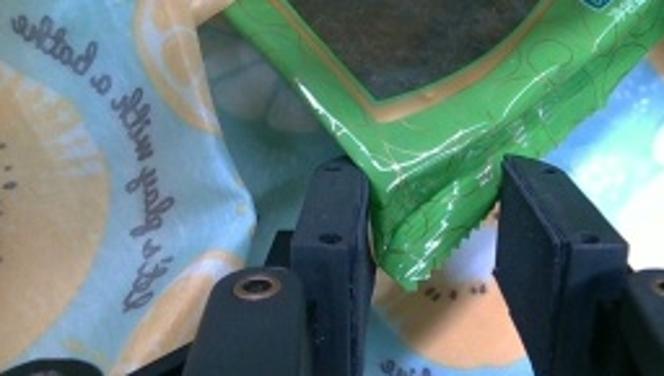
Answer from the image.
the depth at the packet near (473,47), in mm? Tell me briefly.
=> That's 98 mm.
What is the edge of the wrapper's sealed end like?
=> Zigzag, or serrated
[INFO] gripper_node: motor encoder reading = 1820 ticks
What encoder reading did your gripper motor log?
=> 1820 ticks
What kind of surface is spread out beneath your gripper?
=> A printed cloth or plastic sheet
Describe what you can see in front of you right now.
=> A shiny green packet with a dark panel on its front lies between the two dark jaws of my gripper, with one corner pointing down toward me. Beneath it is a light blue covering printed with orange fruit-like shapes and mirrored cursive writing.
